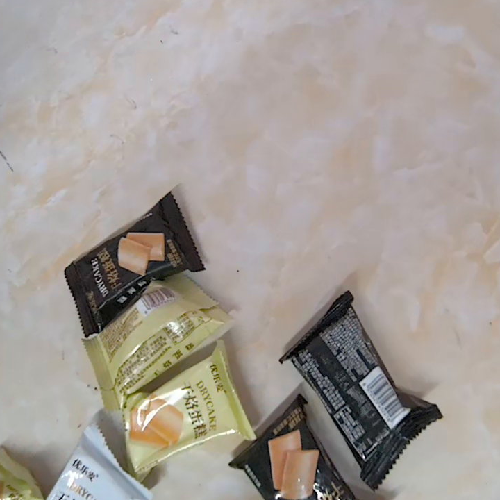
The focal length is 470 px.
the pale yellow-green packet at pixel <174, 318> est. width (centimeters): 4.2
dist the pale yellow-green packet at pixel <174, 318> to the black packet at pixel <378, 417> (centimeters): 12.4
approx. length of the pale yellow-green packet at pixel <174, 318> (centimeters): 7.8
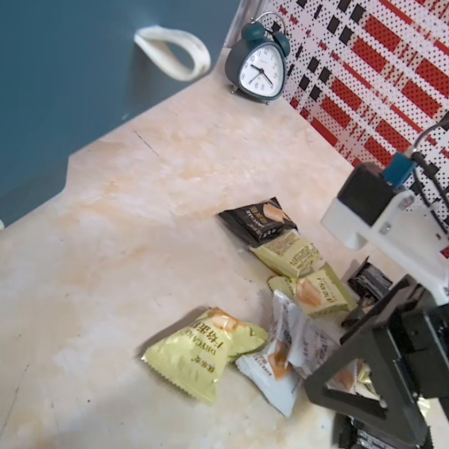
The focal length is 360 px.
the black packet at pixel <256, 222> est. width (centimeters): 4.3
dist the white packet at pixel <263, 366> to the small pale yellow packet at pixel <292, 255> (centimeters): 11.7
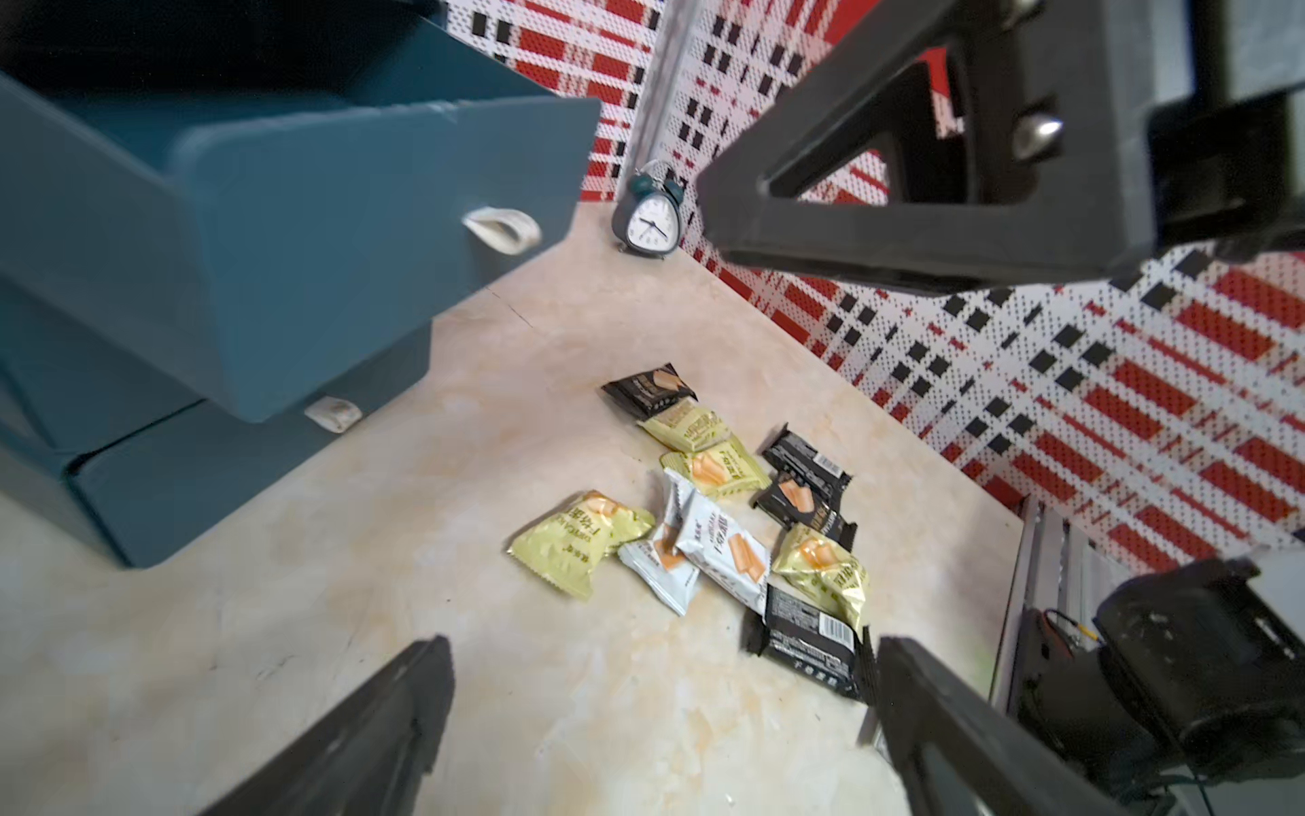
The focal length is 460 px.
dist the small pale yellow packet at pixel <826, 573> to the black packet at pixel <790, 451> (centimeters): 12.2
